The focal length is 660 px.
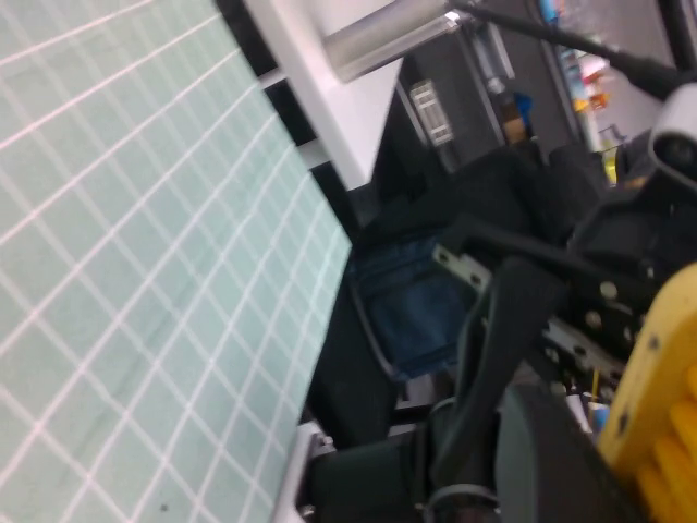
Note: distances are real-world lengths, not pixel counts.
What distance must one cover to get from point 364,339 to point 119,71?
110.7 centimetres

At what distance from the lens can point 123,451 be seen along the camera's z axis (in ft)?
1.224

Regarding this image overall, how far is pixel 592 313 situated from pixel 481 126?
2279 millimetres

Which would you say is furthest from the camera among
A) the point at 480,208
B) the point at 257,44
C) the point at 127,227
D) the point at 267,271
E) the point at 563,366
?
the point at 480,208

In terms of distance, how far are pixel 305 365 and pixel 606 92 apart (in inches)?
88.44

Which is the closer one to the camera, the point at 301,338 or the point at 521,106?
the point at 301,338

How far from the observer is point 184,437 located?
42.3cm

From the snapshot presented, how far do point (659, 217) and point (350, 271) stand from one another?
1351mm

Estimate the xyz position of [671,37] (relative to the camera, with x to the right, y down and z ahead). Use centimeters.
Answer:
(118.2, -84.5, 239.8)

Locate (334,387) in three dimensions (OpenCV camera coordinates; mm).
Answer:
(-21, 236, 1325)

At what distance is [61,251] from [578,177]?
55.46 inches

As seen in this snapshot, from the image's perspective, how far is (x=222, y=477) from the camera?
0.443m

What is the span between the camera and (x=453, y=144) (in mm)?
2447

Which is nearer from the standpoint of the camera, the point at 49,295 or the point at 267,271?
the point at 49,295

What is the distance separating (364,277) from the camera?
1585 millimetres

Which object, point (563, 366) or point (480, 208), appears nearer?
point (563, 366)

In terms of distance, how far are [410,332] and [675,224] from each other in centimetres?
131.6

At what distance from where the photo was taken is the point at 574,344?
0.238 m

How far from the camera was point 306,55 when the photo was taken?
36.52 inches

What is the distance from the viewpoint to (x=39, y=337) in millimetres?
350

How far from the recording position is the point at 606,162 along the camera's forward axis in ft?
7.586

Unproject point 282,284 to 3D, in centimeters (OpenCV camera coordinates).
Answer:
(-5.9, 1.4, 61.7)

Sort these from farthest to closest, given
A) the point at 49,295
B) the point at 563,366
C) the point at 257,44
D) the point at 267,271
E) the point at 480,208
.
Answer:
the point at 480,208, the point at 257,44, the point at 267,271, the point at 49,295, the point at 563,366
